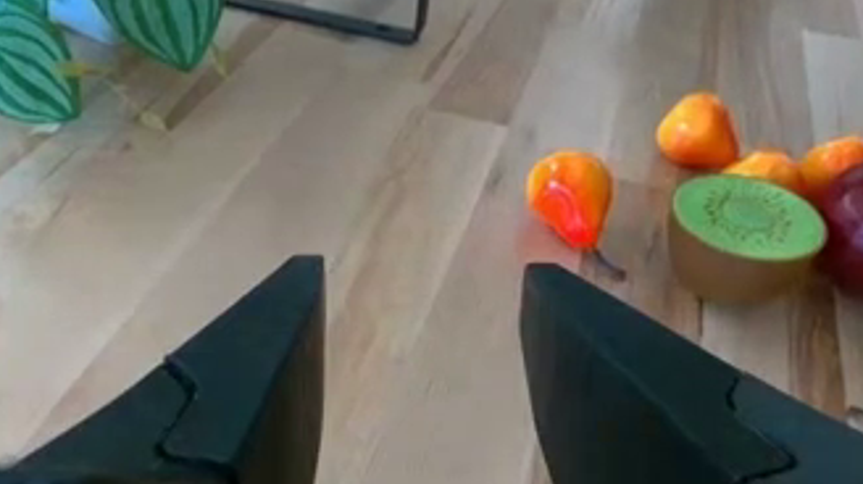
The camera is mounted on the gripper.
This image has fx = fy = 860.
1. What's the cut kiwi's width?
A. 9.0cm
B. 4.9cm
B. 4.9cm
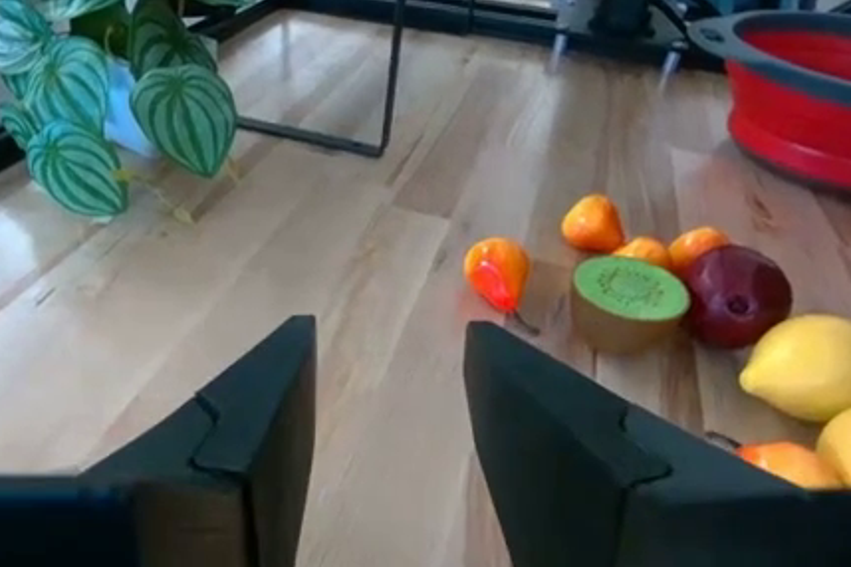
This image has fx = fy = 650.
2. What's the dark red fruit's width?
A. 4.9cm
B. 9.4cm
A. 4.9cm
